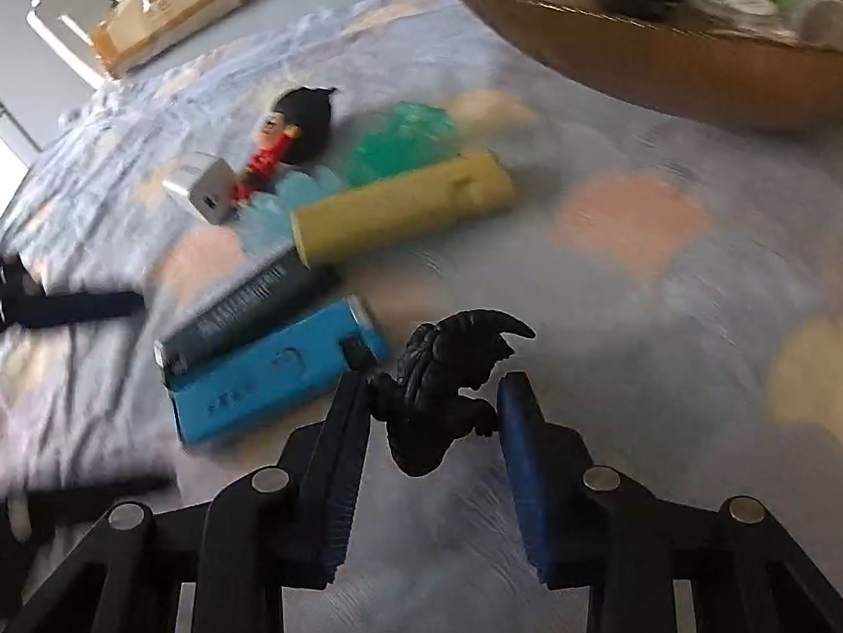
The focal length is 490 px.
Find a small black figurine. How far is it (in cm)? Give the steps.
Pixel: (451, 356)
Opposite edges: (421, 325), (488, 435)
Span in pixels = sqrt((488 - 421)^2 + (435 - 325)^2) = 129 px
True span ≈ 3.2 cm
Depth = focal length * true span / span in pixels = 490 * 3.2 / 129 = 12.2 cm
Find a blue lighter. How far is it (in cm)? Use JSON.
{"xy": [297, 363], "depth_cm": 14.8}
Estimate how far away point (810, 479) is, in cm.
9.1
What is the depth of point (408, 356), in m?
0.12
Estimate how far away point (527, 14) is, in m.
0.13
